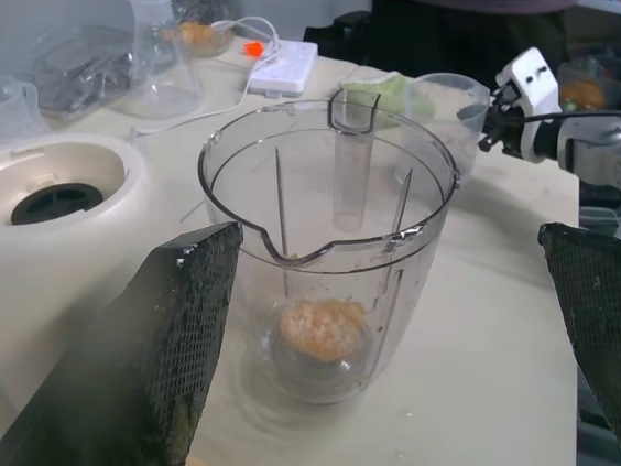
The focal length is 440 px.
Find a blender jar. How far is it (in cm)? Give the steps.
Position in the image: (346, 223)
Edge pixels: (310, 101), (378, 375)
Span in the image = sqrt((378 - 310)^2 + (375 - 101)^2) = 282 px
Actual span ≈ 18.3 cm
Depth = focal length * actual span / span in the image = 440 * 18.3 / 282 = 28.6 cm
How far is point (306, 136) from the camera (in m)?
0.272
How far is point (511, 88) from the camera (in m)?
0.433
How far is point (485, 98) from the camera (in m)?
0.456
